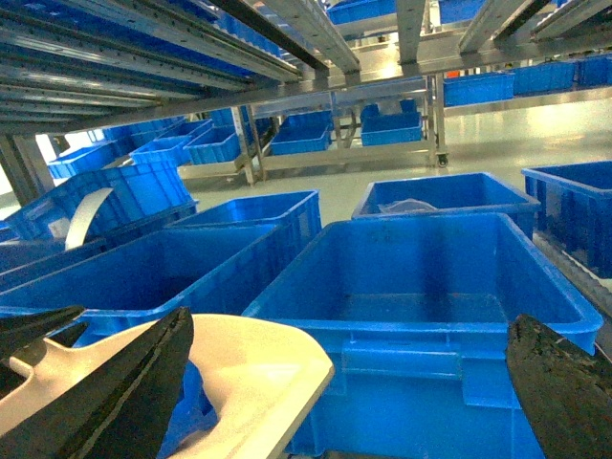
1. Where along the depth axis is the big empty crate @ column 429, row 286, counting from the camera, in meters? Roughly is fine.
0.75 meters
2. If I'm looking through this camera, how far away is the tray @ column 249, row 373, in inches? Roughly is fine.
12 inches
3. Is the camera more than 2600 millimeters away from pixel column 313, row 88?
no
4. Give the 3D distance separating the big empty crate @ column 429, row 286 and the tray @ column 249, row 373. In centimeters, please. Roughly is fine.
52 centimeters
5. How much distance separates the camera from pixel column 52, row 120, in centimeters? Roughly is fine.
116 centimeters
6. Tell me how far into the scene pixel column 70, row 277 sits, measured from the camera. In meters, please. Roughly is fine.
0.68 meters
